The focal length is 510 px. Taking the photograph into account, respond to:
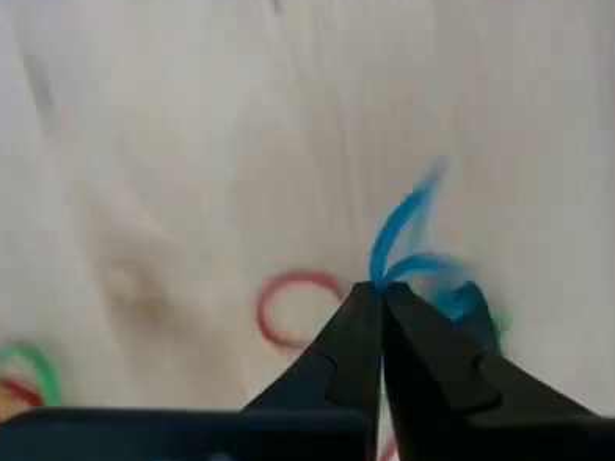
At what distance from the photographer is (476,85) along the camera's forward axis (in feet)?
0.532

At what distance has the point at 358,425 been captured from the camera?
0.035m

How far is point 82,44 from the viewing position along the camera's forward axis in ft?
0.567

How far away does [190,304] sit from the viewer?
7.62 inches

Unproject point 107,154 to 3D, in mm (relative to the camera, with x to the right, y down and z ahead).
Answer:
(-71, -27, 182)

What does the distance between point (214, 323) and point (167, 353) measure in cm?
2.4

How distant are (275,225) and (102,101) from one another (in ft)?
0.243

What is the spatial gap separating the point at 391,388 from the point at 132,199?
128 mm

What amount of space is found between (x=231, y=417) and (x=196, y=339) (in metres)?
0.168

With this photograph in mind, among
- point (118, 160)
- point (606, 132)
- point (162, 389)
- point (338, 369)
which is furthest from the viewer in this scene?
point (162, 389)

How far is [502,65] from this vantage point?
0.160m

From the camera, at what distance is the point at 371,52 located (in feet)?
0.535

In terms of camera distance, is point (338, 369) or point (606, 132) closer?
point (338, 369)

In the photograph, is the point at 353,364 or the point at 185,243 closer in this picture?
the point at 353,364

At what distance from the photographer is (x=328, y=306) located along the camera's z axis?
0.187 m

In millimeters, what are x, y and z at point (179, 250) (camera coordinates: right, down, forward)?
(-47, 7, 188)

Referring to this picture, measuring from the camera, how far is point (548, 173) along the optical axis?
16.7 cm
